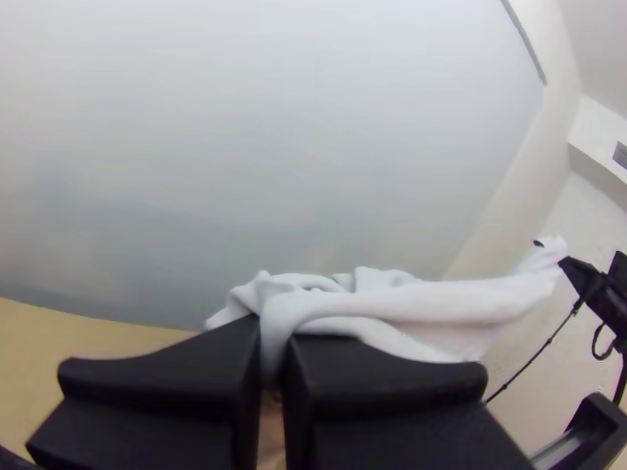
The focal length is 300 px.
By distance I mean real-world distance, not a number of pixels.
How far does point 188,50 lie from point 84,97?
20.8 centimetres

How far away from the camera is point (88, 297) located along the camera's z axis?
571 millimetres

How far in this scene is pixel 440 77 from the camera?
679 millimetres

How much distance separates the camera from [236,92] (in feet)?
1.653

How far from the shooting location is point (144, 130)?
46.2 centimetres

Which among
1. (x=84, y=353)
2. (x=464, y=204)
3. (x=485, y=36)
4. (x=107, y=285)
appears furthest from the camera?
(x=464, y=204)

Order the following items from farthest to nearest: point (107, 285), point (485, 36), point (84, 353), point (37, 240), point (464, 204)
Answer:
point (464, 204) > point (485, 36) > point (107, 285) > point (37, 240) > point (84, 353)

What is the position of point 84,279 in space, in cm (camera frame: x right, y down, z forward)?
(-52.7, 10.5, 54.6)

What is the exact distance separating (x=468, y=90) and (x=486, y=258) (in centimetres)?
70.1

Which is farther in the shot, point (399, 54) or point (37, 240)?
point (399, 54)

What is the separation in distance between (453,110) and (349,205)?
43.1 centimetres

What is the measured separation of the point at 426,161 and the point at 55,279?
3.392ft

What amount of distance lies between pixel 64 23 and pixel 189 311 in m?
0.746

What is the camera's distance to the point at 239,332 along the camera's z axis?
0.071 metres

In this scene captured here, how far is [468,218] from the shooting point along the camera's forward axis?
1095 millimetres

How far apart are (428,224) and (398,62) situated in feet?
1.853

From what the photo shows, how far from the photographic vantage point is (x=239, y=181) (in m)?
0.608

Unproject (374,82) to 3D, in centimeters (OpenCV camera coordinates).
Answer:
(14.7, -34.5, 61.4)

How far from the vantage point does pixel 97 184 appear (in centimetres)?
46.5

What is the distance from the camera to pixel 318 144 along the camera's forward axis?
0.642 metres

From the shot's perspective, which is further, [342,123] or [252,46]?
[342,123]

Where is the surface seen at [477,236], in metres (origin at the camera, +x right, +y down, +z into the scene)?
(0.716, 0.002, 1.165)

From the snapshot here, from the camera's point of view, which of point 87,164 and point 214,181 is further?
point 214,181
